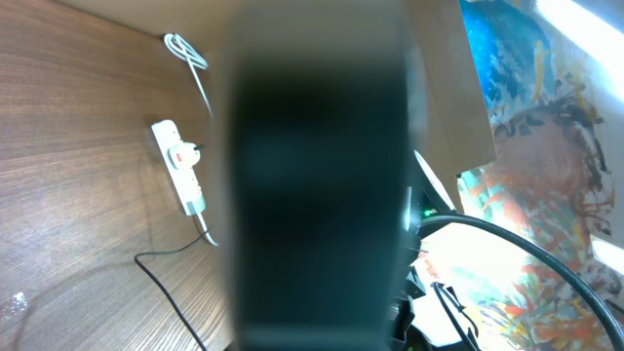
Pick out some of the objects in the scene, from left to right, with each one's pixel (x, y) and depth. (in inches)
- white power strip: [166, 133], 25.1 in
- coiled white cable: [174, 42], 31.3 in
- white power plug: [186, 155], 24.8 in
- cardboard box: [449, 125], 39.0 in
- colorful abstract painting: [552, 182], 97.5 in

